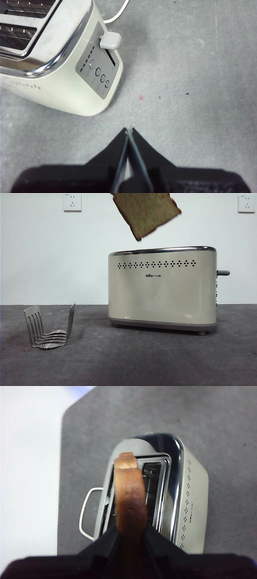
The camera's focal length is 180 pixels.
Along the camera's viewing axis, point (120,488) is 9.9 cm out.
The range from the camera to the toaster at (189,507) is 29.2 cm.
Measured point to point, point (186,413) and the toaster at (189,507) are 31.1 cm apart.
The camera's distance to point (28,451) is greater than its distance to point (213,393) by 22.9 cm.
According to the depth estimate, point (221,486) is 39.9 cm from the camera.
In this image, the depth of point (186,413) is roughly 49.7 cm.
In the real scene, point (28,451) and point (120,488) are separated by 72.2 cm, point to point.
